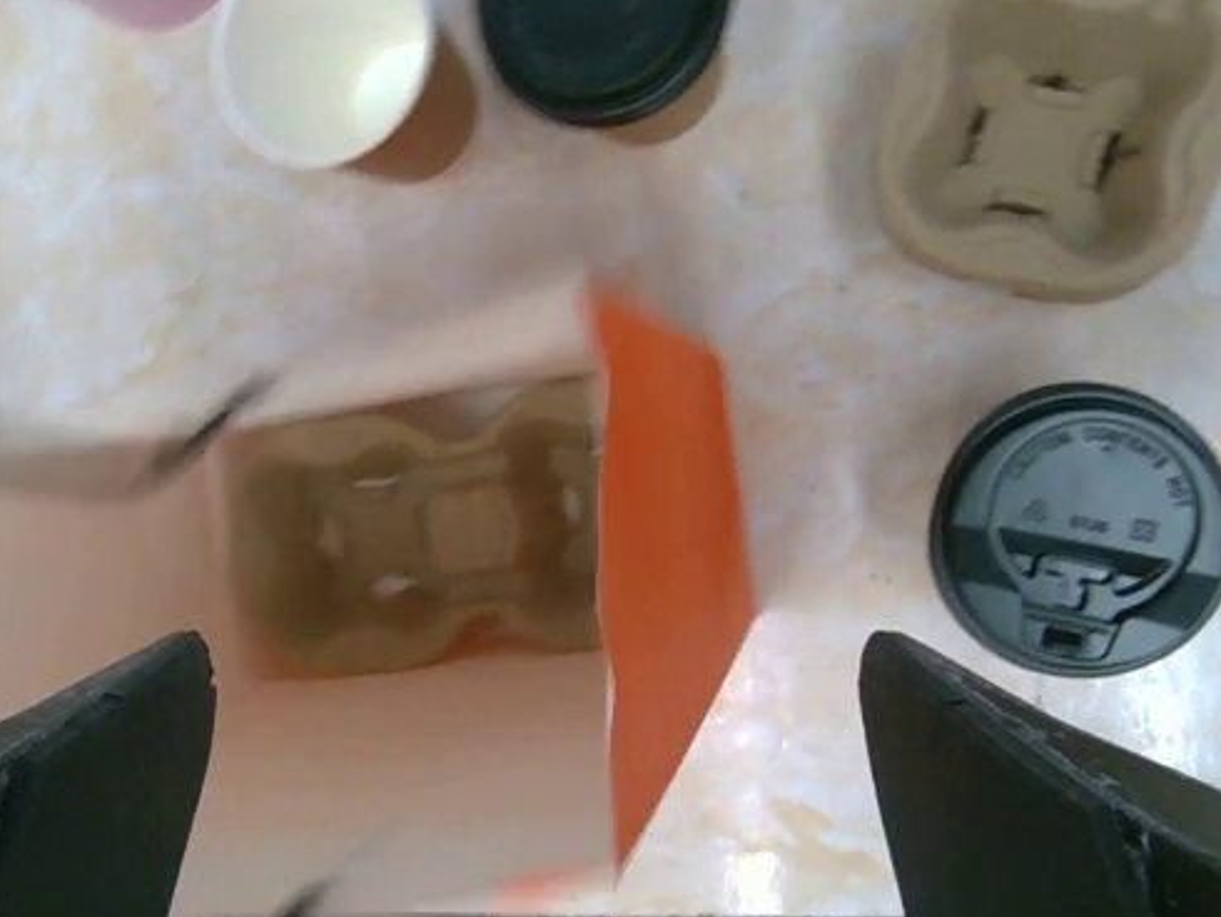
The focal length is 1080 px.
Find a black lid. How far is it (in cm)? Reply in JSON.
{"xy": [1087, 517], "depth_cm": 32.3}
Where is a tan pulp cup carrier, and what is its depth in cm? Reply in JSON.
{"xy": [1072, 83], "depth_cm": 37.4}
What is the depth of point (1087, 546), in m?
0.324
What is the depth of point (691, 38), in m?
0.351
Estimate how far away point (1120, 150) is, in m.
0.370
